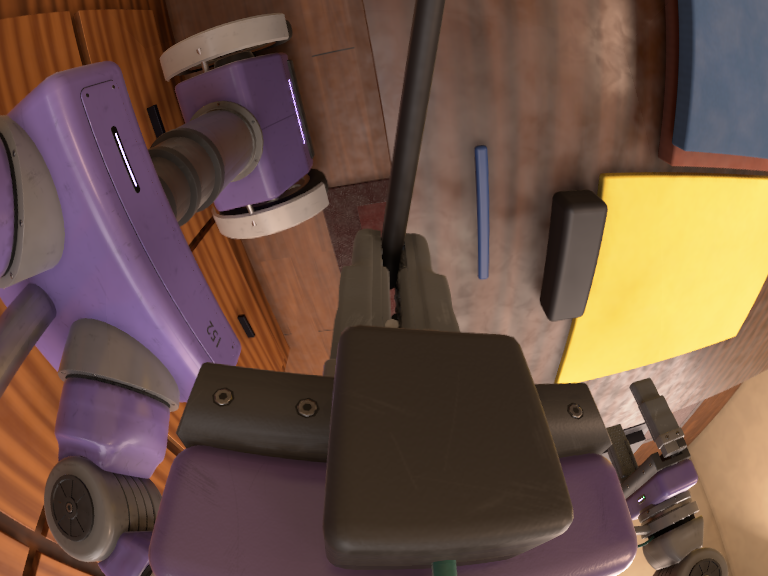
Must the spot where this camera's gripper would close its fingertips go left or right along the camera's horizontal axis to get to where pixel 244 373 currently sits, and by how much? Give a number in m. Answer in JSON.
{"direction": "left", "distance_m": 0.032}

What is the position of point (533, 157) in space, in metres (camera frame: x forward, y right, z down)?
(0.358, 0.169, -0.148)

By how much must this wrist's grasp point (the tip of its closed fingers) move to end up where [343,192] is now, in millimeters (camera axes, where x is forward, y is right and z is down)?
(997, -138, -307)

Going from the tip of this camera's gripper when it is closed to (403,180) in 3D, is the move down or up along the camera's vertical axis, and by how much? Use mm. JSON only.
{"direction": "up", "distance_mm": 24}

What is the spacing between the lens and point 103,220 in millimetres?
219

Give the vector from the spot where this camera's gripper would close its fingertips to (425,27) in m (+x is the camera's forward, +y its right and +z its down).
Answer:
(-0.070, 0.011, -0.067)

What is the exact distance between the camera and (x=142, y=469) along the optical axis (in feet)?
0.940

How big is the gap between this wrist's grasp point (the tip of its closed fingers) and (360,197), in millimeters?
1055

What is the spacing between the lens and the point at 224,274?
3.532 ft

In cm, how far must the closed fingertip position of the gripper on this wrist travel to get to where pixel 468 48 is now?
27.0

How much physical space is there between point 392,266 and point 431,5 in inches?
3.90

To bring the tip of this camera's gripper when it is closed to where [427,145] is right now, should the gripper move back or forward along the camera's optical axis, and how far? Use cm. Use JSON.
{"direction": "forward", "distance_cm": 19.5}

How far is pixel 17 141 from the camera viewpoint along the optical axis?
0.148 m

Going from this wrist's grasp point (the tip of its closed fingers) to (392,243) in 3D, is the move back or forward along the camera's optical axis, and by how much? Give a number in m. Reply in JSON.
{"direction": "back", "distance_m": 0.020}

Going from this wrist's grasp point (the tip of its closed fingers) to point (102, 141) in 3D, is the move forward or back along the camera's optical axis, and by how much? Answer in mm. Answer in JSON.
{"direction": "forward", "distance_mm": 46}

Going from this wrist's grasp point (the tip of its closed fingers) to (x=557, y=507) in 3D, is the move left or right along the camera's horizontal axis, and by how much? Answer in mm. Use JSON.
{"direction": "right", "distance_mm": 20}

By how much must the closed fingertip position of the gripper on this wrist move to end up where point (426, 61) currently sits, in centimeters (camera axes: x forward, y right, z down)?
(-6.3, 1.2, -5.8)

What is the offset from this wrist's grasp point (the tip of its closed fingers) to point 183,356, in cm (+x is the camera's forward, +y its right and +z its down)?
(15.6, -20.4, 8.3)
